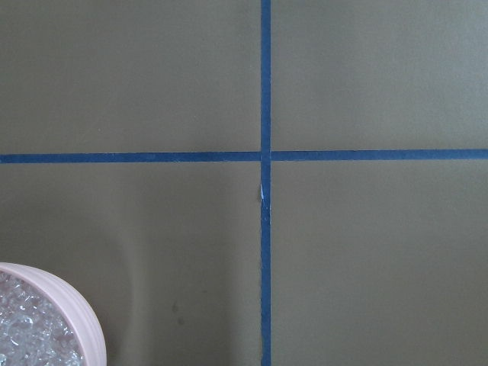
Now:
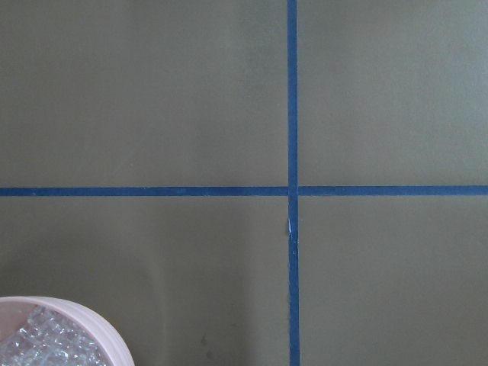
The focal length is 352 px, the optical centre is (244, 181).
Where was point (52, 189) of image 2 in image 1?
[18, 156]
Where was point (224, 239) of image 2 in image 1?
[195, 205]
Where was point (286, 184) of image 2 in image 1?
[258, 149]
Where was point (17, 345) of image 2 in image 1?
out of view
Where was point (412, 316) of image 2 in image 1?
[384, 282]
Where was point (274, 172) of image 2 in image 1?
[246, 137]
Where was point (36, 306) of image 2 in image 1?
[1, 273]
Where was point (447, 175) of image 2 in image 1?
[423, 139]
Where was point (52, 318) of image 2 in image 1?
[18, 285]
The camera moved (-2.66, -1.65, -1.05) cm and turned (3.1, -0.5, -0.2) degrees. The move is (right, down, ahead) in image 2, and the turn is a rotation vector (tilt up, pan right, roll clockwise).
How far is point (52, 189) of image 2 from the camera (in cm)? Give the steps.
Match in image 1: (18, 156)
Lens distortion: small
With the camera's turn undone = (18, 156) rotated by (-3.1, 0.5, 0.2) degrees = (23, 174)
Disparity in x = 23 − 52 = -29 px
Pixels from centre = 23 − 244 = -221 px
Depth = (focal length × move right − pixels from centre × move ahead) ÷ disparity = (352 × (-2.66) − (-221) × (-1.05)) ÷ (-29) = (-936.32 − 232.05) ÷ (-29) = -1168.37 ÷ (-29) = 40.3 cm
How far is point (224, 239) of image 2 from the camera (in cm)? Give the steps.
Match in image 1: (195, 205)
Lens distortion: small
With the camera's turn undone = (195, 205) rotated by (-3.1, 0.5, 0.2) degrees = (198, 224)
Disparity in x = 198 − 224 = -26 px
Pixels from centre = 198 − 244 = -46 px
Depth = (focal length × move right − pixels from centre × move ahead) ÷ disparity = (352 × (-2.66) − (-46) × (-1.05)) ÷ (-26) = (-936.32 − 48.3) ÷ (-26) = -984.62 ÷ (-26) = 37.9 cm
